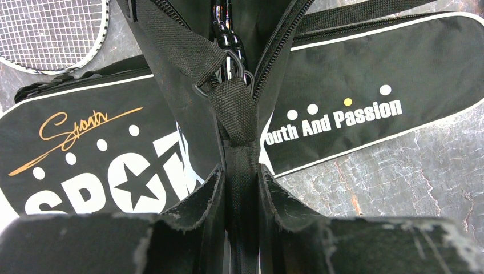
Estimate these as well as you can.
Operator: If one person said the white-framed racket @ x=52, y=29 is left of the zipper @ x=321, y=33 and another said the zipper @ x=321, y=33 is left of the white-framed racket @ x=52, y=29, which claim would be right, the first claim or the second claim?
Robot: The first claim.
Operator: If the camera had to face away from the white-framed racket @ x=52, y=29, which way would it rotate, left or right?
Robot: Right.
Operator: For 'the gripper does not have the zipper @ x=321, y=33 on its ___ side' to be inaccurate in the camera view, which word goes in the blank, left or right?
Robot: Right.
